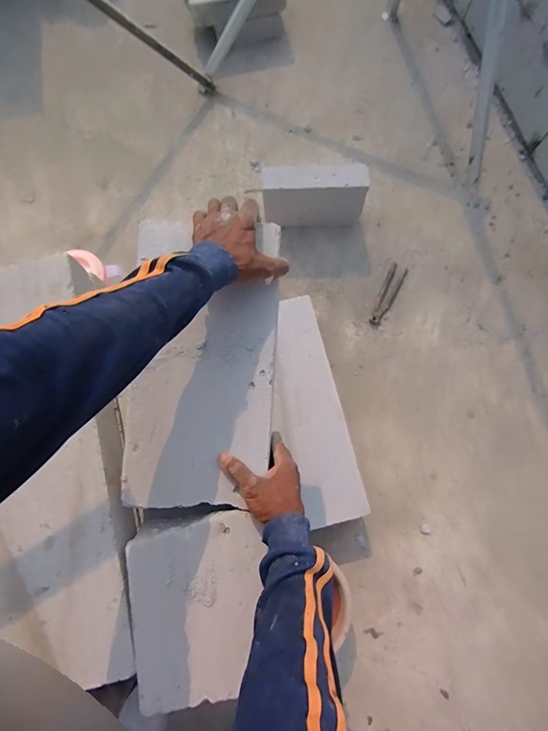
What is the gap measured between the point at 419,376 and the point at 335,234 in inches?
22.08

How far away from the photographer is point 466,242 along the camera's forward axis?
126.5 cm

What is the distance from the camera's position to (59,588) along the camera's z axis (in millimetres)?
486

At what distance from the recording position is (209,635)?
1.538 ft

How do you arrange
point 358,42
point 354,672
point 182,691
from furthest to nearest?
point 358,42 > point 354,672 > point 182,691

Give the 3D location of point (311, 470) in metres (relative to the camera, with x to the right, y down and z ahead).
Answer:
(0.099, 0.276, 0.966)

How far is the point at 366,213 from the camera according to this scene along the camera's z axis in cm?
128.9

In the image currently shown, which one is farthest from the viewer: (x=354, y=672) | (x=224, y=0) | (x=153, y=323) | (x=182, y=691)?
(x=224, y=0)

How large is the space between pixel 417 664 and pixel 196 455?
986 mm

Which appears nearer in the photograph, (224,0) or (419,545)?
(419,545)

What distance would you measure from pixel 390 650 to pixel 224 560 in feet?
2.737

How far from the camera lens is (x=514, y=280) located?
123.5 centimetres

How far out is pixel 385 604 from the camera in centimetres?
102.8

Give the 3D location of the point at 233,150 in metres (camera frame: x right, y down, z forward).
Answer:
(-0.151, -0.793, 1.353)

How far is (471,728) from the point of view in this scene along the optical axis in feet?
3.144

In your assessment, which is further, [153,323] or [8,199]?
[8,199]

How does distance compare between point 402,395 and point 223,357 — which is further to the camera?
point 402,395

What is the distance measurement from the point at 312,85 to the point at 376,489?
1498 millimetres

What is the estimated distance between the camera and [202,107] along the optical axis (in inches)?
55.40

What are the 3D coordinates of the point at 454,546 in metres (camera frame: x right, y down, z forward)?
(0.523, 0.524, 1.061)

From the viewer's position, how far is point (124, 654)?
0.467 metres

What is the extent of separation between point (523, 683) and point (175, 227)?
1390 mm

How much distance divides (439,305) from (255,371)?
3.075 feet
